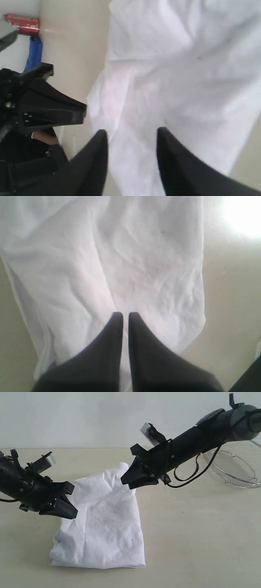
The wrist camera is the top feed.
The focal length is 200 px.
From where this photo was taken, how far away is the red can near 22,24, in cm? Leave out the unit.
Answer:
68.9
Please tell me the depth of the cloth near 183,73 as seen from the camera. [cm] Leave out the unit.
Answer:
21.8
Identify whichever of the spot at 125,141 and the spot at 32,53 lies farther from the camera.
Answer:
spot at 32,53
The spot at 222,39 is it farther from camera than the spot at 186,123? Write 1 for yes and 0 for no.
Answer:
0
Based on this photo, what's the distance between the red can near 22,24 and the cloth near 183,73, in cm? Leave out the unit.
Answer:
66.5
